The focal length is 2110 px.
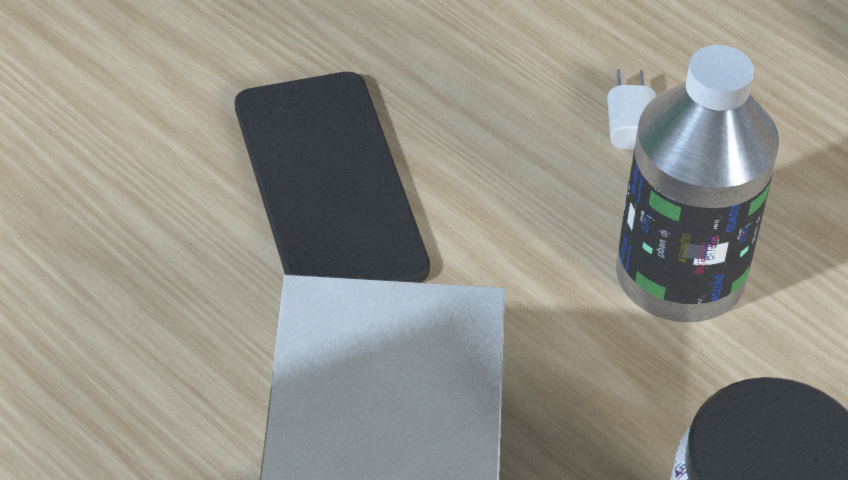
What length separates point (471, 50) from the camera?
118.8 centimetres

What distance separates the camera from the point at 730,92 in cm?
96.7

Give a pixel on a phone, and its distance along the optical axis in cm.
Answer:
(330,180), 111.1 cm

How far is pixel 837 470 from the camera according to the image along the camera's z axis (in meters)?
0.846

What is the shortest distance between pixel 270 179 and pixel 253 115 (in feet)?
0.155

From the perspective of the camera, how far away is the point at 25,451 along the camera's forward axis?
1.004m

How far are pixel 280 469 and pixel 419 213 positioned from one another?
245 millimetres

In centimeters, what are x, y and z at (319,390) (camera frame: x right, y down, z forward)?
(-4.6, 6.6, 92.7)

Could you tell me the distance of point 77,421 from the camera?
1017mm

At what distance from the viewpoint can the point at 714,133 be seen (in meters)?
0.982

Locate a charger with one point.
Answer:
(627,110)

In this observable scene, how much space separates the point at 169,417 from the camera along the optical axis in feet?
3.346

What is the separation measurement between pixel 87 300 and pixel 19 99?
0.148m

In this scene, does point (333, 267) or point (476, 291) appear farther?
point (333, 267)

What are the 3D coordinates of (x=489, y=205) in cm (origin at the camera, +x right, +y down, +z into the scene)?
(3.5, -1.8, 111.4)

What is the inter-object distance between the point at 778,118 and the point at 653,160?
188 mm

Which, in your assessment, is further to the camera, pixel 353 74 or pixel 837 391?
pixel 353 74

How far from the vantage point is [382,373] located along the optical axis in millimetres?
934

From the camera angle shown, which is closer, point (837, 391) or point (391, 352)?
point (391, 352)
